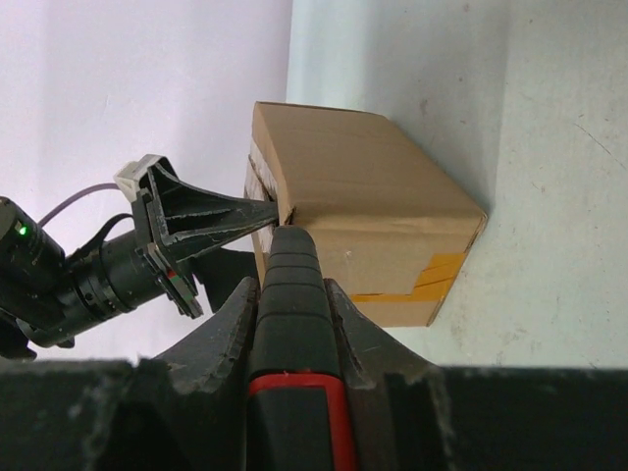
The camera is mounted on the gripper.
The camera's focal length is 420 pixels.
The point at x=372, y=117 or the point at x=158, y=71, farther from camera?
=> point at x=158, y=71
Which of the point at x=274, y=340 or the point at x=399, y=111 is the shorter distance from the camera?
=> point at x=274, y=340
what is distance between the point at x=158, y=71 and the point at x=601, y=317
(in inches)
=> 32.0
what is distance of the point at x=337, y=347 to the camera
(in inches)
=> 3.5
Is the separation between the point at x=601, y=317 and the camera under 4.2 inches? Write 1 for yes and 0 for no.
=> 0
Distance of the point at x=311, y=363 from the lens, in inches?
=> 3.3
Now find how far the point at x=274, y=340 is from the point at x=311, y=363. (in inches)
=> 0.4
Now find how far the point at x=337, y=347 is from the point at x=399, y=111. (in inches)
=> 12.3
